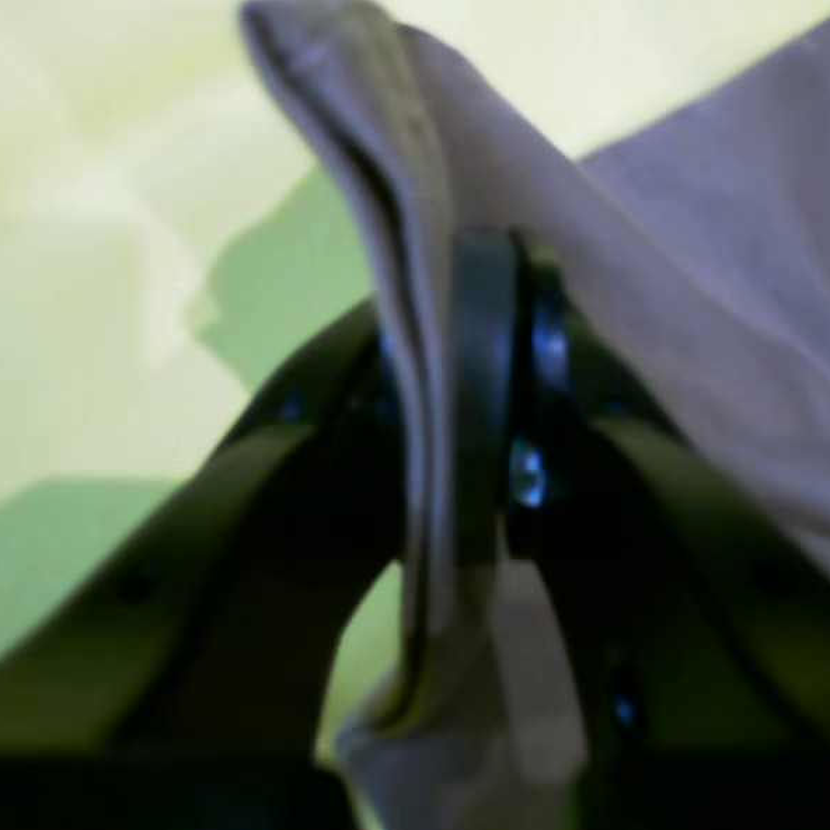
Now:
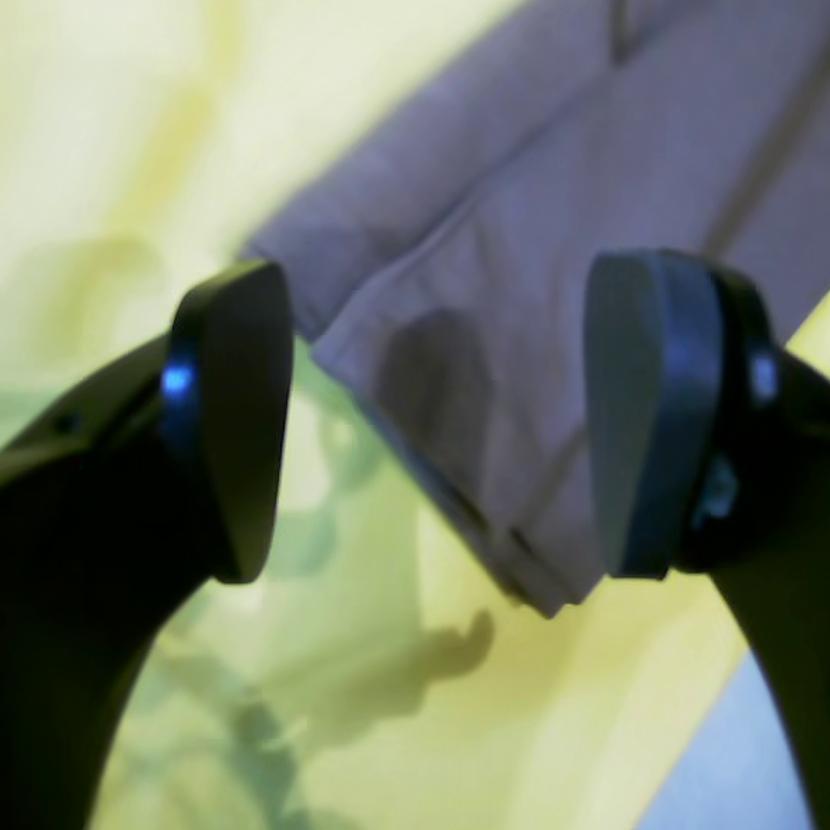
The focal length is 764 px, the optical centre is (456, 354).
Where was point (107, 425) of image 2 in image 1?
on the gripper
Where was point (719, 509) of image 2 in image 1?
on the gripper
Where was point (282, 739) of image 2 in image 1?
out of view
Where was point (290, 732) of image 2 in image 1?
out of view
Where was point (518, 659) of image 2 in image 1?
out of view
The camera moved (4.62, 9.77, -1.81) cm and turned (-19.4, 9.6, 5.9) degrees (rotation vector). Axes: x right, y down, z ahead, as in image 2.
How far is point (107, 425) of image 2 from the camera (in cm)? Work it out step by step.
Same point in image 1: it moves with the camera, so can't triangulate
Depth ≈ 8.3 cm
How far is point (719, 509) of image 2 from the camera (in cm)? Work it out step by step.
Same point in image 1: it moves with the camera, so can't triangulate
Depth ≈ 8.9 cm
